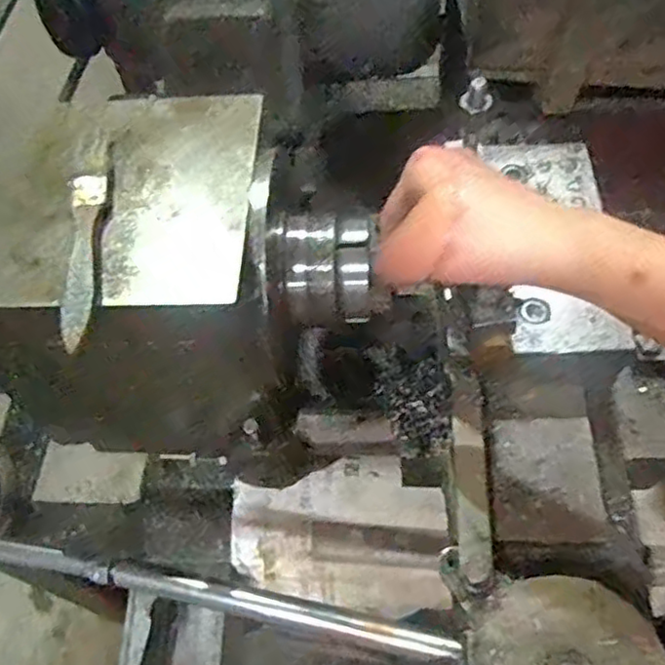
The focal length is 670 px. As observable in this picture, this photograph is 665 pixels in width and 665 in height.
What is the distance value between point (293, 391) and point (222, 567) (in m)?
0.192

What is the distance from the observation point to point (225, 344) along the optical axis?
47.0 cm

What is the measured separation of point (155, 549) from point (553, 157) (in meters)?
0.457

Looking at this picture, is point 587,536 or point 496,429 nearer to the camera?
point 587,536

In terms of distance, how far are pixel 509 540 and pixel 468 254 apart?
181mm

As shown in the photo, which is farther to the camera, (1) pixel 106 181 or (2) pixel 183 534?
(2) pixel 183 534

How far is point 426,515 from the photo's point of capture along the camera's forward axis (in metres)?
0.541

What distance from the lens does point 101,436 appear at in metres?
0.501

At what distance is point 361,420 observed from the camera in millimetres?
493

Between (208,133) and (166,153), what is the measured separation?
2.8cm

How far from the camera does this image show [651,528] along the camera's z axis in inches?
20.59

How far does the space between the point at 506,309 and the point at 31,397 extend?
0.338 m

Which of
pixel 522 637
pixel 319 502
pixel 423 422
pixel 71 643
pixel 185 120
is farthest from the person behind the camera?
pixel 71 643

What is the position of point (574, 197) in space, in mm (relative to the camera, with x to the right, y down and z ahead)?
(171, -95, 472)

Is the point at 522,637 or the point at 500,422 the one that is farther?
the point at 500,422

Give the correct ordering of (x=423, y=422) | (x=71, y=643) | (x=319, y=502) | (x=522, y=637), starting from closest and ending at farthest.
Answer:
(x=522, y=637) < (x=423, y=422) < (x=319, y=502) < (x=71, y=643)

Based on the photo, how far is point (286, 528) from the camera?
1.797 feet

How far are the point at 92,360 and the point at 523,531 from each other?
1.026 feet

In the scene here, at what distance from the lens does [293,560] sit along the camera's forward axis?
1.801 ft

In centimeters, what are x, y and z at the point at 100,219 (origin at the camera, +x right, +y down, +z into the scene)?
(-12.5, -6.1, 35.7)

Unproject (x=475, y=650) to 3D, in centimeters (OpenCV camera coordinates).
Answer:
(7.7, 17.1, 35.9)

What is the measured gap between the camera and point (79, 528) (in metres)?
0.582

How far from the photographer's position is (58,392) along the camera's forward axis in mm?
483
